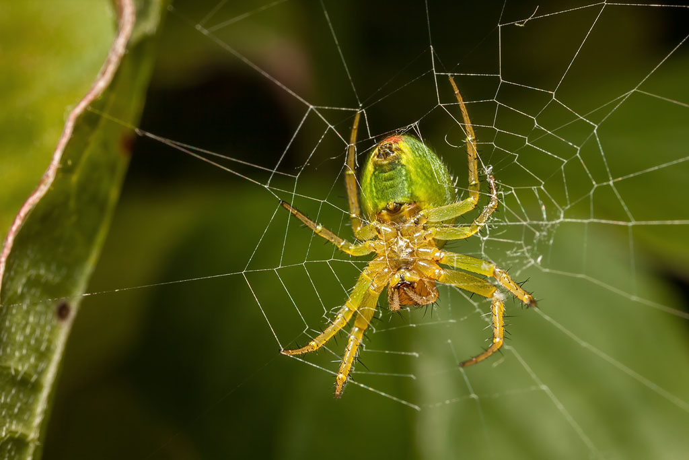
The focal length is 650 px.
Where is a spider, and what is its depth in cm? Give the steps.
Pixel: (410, 238)
Edges: (338, 396), (449, 76)
Size in the image = √((449 − 338)² + (396 − 76)²) = 339 px
True size ≈ 1.4 cm
Distance from the camera = focal length × true size / size in the image = 650 × 1.4 / 339 = 2.7 cm
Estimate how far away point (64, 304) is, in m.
0.020
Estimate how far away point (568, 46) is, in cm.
3.2
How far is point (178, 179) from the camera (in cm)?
3.2
